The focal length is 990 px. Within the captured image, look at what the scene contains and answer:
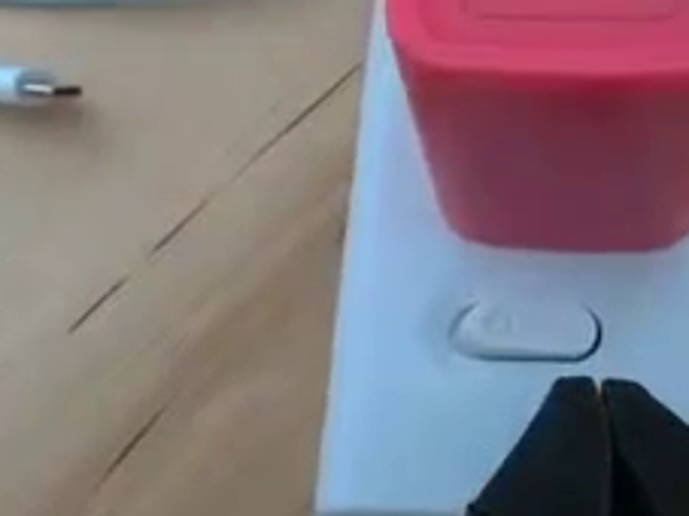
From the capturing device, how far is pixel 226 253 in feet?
0.565

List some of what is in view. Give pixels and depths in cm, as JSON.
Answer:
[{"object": "switch", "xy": [532, 329], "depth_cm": 11.2}, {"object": "white power strip", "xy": [447, 371], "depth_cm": 11.4}, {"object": "red two-port USB charger", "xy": [572, 7], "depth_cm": 8.4}]

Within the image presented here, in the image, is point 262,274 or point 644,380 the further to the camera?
point 262,274

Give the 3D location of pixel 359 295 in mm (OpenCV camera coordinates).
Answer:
(2, 5, 121)

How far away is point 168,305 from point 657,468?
4.25 inches

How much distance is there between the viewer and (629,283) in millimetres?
112

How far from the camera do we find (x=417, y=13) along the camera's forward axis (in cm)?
8.8

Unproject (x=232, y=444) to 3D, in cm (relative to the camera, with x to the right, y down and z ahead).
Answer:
(-1.7, 2.9, 16.0)

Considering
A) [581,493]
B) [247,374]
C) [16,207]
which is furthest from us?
[16,207]

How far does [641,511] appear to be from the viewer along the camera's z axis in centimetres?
7.6

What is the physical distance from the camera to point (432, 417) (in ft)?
0.370

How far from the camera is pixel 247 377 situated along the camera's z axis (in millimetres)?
163

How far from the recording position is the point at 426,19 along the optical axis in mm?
87

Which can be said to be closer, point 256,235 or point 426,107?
point 426,107

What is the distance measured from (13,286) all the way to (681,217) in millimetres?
119

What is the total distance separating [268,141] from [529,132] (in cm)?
9.2

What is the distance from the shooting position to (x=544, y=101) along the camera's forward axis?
87 millimetres

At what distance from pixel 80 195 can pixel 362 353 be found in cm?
8.4
